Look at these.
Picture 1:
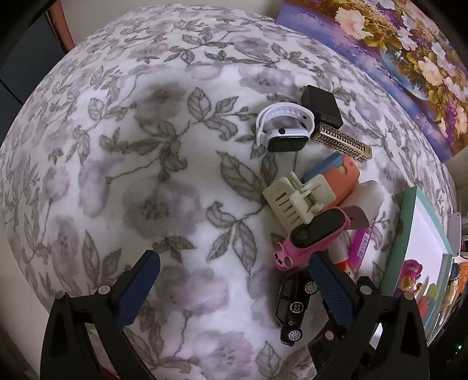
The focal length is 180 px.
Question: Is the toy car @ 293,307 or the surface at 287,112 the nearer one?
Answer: the toy car @ 293,307

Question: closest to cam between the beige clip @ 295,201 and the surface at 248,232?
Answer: the beige clip @ 295,201

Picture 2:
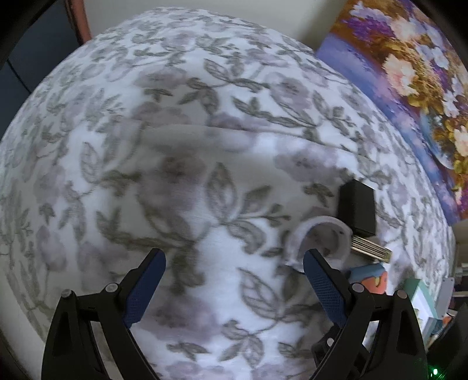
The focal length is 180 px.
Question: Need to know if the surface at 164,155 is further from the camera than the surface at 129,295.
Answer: yes

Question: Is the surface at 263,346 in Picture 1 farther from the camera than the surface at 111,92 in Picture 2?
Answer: no

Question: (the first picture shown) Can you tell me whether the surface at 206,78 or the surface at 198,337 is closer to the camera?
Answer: the surface at 198,337

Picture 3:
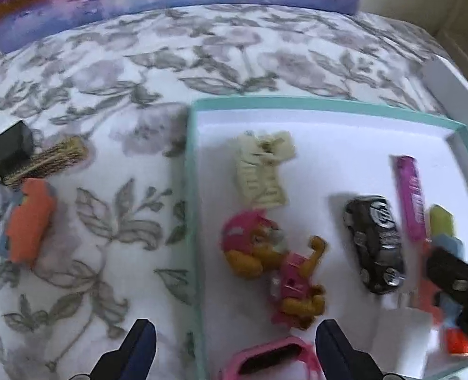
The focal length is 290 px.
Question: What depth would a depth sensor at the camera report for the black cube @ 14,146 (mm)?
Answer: approx. 202 mm

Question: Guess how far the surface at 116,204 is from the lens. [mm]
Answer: approx. 206 mm

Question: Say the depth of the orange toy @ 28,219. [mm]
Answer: approx. 177 mm

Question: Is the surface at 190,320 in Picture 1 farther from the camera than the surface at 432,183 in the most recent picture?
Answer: no

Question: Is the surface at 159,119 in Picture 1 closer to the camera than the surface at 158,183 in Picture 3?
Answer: yes

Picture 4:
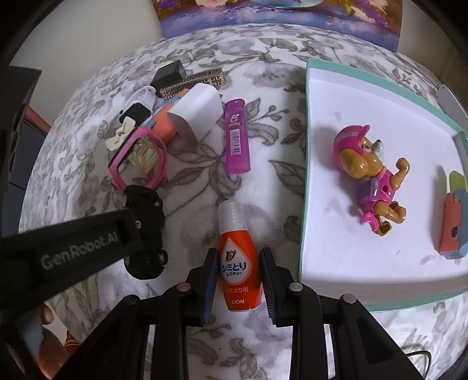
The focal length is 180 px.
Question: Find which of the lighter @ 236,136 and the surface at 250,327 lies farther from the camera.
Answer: the lighter @ 236,136

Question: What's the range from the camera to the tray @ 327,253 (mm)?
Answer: approx. 111 mm

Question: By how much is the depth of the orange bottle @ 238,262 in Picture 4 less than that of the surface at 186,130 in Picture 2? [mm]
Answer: 47 mm

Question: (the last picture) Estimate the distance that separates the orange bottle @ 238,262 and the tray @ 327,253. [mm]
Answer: approx. 63 mm

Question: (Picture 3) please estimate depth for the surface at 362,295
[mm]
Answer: approx. 177 mm

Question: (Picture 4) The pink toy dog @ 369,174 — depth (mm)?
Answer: approx. 96 mm

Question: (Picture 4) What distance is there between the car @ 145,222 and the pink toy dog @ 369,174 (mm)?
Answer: approx. 162 mm

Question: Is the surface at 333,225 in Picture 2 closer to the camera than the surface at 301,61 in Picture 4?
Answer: yes

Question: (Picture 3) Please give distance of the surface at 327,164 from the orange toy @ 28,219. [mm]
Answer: approx. 234 mm

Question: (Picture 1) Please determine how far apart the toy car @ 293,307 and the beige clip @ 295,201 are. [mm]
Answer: approx. 78 mm

